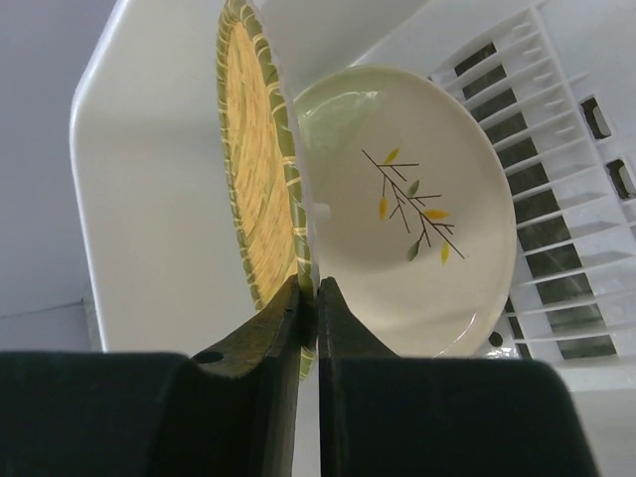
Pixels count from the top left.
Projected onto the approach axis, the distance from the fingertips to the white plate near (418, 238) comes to 67 millimetres.
